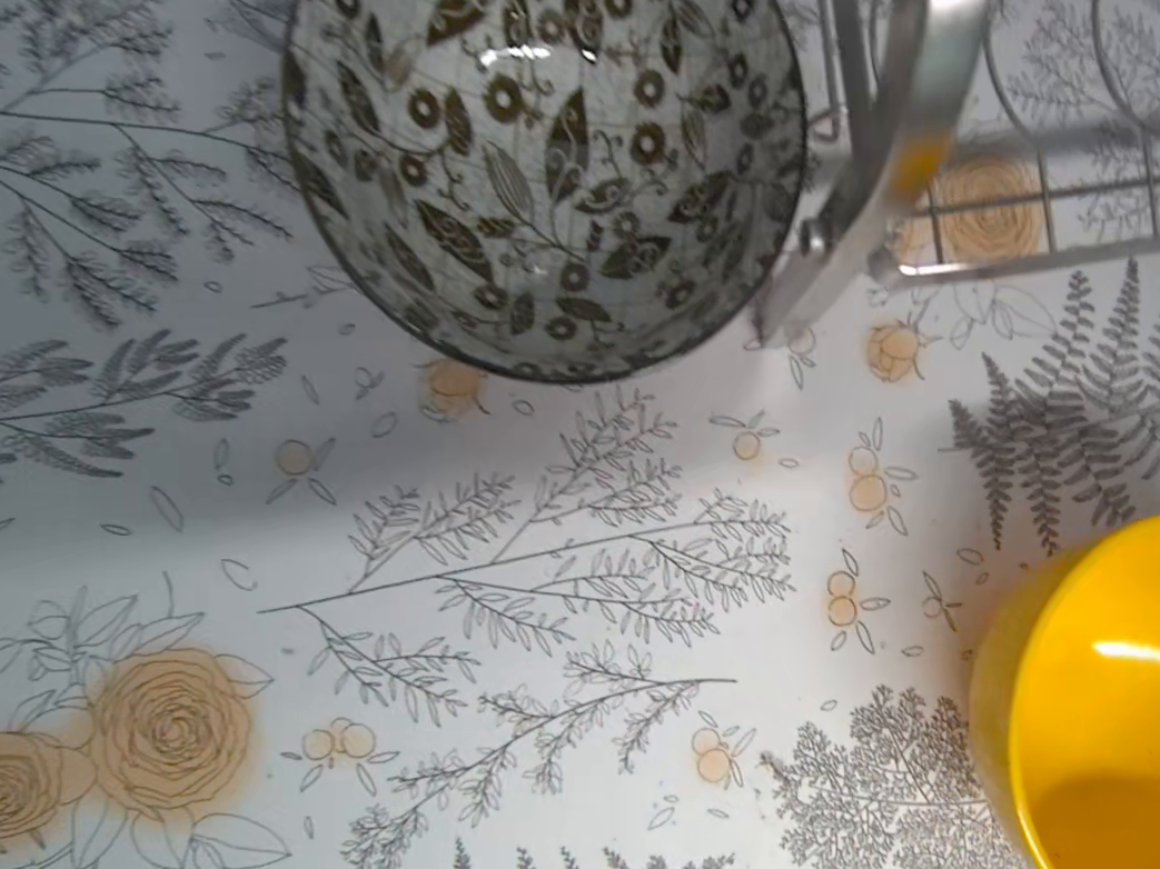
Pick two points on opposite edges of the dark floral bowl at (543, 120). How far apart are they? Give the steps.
Physical size ≈ 11.9 cm
Edges: (284, 131), (807, 131)
Size in the image = 807 − 284 = 523 px
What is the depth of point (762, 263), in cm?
18.1
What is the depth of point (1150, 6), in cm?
26.7
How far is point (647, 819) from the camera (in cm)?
23.2
